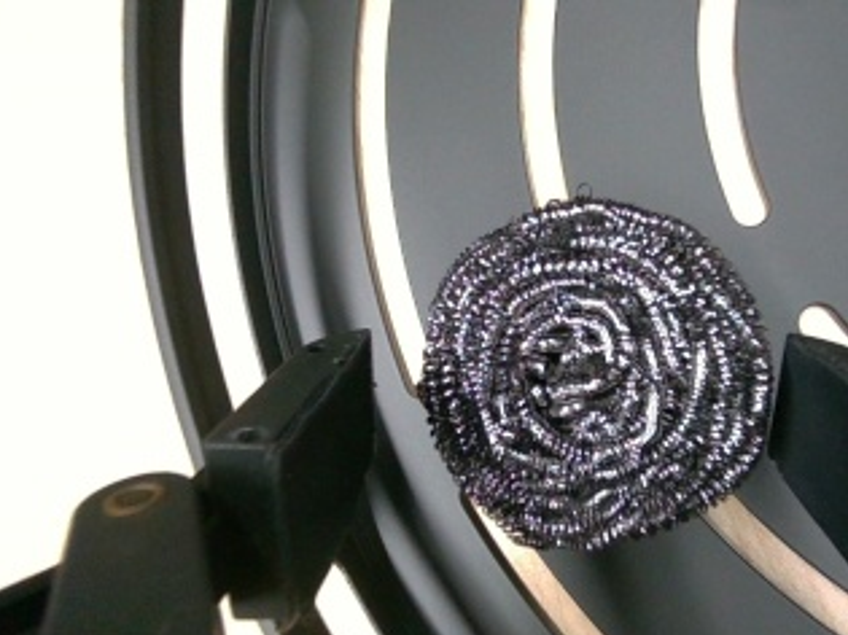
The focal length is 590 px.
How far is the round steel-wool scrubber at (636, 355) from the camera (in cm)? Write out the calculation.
Actual span ≈ 5.4 cm
Edge pixels: (432, 428), (757, 312)
Apparent span = sqrt((757 - 432)^2 + (428 - 312)^2) = 345 px
Distance from the camera = focal length * actual span / apparent span = 590 * 5.4 / 345 = 9.2 cm
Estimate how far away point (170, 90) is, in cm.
14.7
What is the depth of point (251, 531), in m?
0.066
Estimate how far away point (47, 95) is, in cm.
15.6
